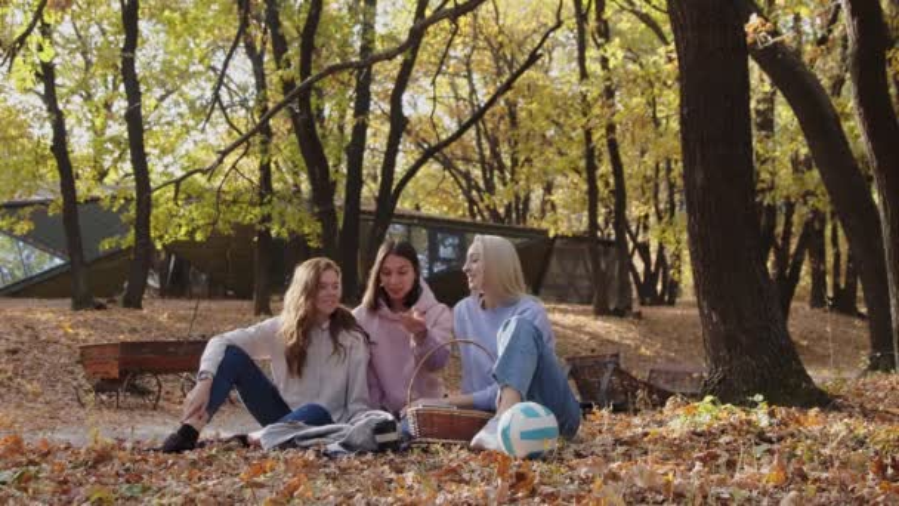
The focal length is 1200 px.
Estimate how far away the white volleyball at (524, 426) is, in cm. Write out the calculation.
Opposite edges: (496, 430), (559, 429)
Physical size ≈ 28.3 cm
Size in pixels = √((559 − 496)² + (430 − 429)²) = 63 px
Distance = focal length × physical size / size in pixels = 1200 × 28.3 / 63 = 539.0 cm
